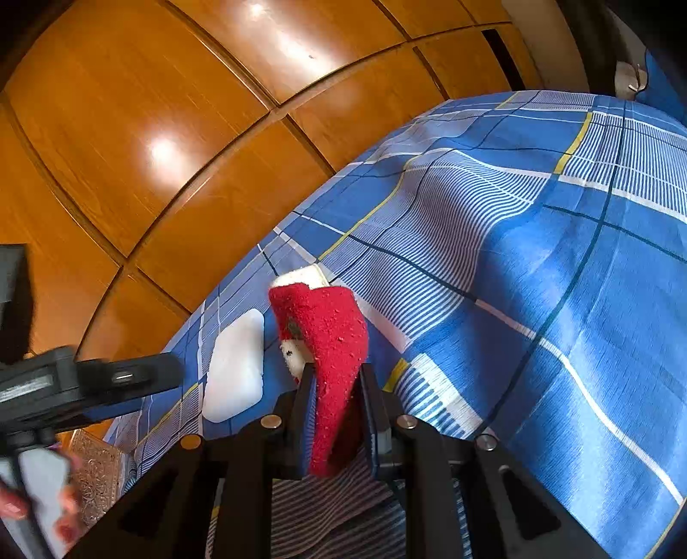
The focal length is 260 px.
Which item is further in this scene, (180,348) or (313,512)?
(180,348)

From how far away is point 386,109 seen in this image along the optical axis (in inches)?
17.29

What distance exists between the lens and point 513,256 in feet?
0.350

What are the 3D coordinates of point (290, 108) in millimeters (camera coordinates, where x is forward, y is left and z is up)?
(378, 86, 343)

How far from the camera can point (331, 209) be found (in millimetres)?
323

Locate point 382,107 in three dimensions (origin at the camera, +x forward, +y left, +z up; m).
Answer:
(0.434, -0.091, 0.396)

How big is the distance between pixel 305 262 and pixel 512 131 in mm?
272

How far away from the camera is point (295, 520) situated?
0.301ft

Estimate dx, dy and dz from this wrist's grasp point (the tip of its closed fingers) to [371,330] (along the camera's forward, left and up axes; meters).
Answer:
(0.019, -0.018, 0.019)

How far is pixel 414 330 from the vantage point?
5.07 inches

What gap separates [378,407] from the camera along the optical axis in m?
0.083

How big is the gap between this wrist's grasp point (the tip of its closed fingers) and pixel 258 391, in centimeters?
7.7

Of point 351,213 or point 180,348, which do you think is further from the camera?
point 180,348

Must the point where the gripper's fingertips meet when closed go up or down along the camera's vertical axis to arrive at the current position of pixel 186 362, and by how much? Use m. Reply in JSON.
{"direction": "down", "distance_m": 0.045}

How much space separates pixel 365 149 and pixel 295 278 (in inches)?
17.19

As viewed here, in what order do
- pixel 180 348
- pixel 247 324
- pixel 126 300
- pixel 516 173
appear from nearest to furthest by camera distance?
pixel 516 173
pixel 247 324
pixel 180 348
pixel 126 300

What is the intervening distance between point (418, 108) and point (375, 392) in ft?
2.017

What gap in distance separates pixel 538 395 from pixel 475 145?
0.856 ft

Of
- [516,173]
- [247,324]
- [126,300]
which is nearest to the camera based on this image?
[516,173]

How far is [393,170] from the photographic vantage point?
28.3 centimetres

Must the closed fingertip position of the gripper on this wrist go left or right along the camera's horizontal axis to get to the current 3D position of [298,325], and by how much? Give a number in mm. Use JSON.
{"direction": "left", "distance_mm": 20}

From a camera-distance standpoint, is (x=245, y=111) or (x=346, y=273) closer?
(x=346, y=273)

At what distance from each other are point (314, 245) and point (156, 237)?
314 millimetres

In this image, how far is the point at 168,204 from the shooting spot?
0.365 meters

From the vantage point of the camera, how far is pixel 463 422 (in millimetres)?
85

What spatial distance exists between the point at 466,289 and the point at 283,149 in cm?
41.8

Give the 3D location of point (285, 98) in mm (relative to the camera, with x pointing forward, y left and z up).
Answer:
(367, 94, 360)
